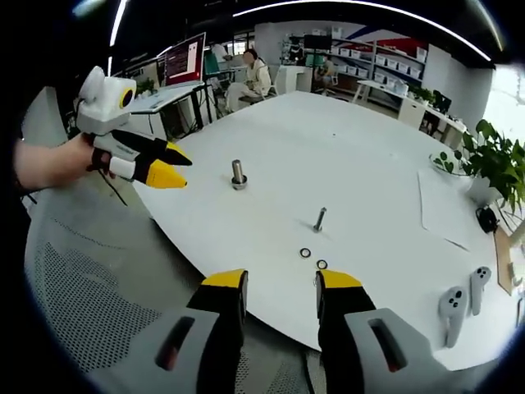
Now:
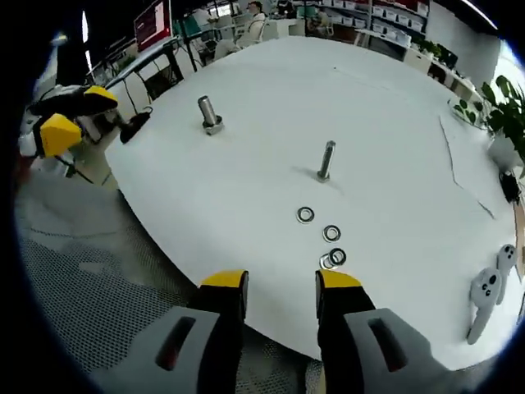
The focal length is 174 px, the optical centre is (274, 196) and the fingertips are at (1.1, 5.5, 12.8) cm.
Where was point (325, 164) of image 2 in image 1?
[319, 221]
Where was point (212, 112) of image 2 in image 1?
[241, 172]
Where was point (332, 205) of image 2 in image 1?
[323, 248]
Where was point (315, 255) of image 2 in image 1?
[310, 279]
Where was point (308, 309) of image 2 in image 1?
[305, 312]
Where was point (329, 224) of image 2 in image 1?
[320, 259]
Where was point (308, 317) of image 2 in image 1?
[309, 317]
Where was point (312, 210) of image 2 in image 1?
[310, 250]
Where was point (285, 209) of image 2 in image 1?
[290, 250]
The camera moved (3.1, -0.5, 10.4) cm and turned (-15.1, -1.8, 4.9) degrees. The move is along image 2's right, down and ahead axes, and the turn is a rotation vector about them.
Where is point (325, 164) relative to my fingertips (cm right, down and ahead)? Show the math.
Same point in image 1: (319, 221)
Lens distortion: small
With the camera's turn undone = (319, 221) rotated by (15.1, 1.8, -4.9) degrees = (325, 171)
Disparity in y = 171 - 164 = 7 px, too small to triangulate
Depth ~ 18.3 cm
Right of the camera ~ 5.6 cm
Down from the camera ~ -3.5 cm
From the fingertips = (right, down, depth) - fingertips = (5.6, -3.5, 18.3) - (1.1, 5.5, 12.8) = (4.5, -9.0, 5.5) cm
If I closed now, would that point be between the fingertips? no
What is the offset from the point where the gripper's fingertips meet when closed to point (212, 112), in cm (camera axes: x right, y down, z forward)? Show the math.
Same point in image 1: (241, 172)
Lens distortion: too large to triangulate
Depth ~ 24.2 cm
Right of the camera ~ -9.8 cm
Down from the camera ~ -13.4 cm
From the fingertips = (right, down, depth) - fingertips = (-9.8, -13.4, 24.2) - (1.1, 5.5, 12.8) = (-10.9, -18.9, 11.4) cm
If I closed now, would that point be between the fingertips? no
